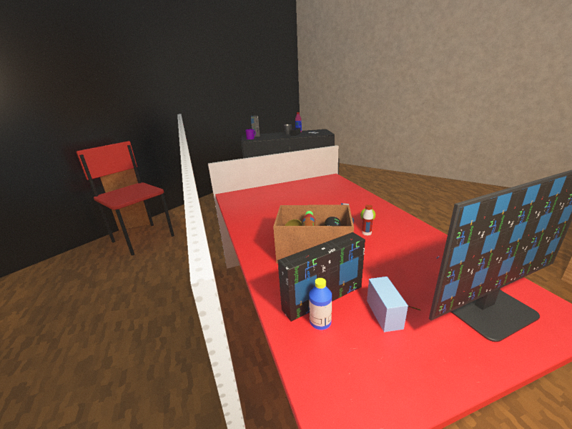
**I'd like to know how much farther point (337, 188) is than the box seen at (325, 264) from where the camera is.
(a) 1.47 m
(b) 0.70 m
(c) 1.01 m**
c

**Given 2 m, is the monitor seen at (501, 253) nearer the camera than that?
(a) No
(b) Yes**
b

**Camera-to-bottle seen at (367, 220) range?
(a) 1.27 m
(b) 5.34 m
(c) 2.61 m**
a

